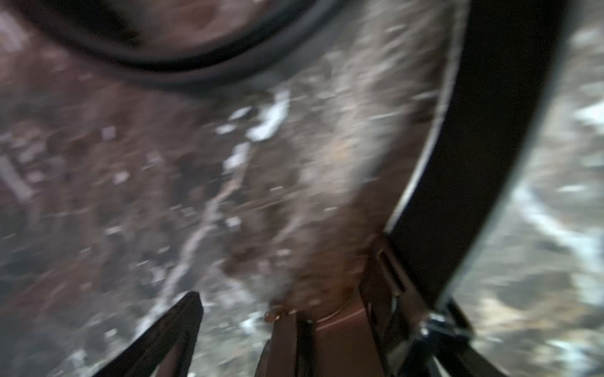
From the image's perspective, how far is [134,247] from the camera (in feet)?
0.36

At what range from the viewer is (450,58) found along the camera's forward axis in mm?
75

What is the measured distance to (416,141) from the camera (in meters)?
0.08

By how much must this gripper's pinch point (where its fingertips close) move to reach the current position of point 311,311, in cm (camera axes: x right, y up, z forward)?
(0.7, -0.8, 0.8)

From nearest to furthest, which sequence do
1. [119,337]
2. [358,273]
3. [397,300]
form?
1. [397,300]
2. [358,273]
3. [119,337]

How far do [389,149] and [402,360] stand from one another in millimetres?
66

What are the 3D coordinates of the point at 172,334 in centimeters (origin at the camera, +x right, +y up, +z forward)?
(-4.4, -5.0, 7.5)

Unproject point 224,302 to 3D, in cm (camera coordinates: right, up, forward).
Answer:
(-3.8, -5.7, 10.9)

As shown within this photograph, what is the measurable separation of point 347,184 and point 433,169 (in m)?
0.03

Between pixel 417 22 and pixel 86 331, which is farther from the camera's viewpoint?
pixel 86 331

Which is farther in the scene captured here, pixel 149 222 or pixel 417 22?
pixel 149 222

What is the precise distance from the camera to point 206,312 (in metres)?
0.11

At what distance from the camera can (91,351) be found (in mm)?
131

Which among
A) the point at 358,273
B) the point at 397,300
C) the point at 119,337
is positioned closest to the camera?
the point at 397,300

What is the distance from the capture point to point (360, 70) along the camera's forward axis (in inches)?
3.12

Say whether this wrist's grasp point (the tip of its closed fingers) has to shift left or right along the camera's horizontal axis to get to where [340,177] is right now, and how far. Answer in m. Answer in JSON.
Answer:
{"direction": "right", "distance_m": 0.018}

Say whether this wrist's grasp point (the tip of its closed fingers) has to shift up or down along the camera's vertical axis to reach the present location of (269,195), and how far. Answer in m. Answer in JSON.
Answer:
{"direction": "up", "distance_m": 0.046}

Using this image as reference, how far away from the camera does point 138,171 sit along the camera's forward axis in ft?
0.33

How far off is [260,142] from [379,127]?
0.05m

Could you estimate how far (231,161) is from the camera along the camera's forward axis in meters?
0.09

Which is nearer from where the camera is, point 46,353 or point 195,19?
point 195,19

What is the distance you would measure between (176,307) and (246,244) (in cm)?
3.4

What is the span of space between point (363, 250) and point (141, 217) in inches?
4.26

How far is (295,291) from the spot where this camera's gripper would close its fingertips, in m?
0.007

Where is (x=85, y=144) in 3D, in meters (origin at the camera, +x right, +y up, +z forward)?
(-0.102, 0.018, 0.102)

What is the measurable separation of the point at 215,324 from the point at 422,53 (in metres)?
0.15

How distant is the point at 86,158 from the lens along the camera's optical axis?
0.339ft
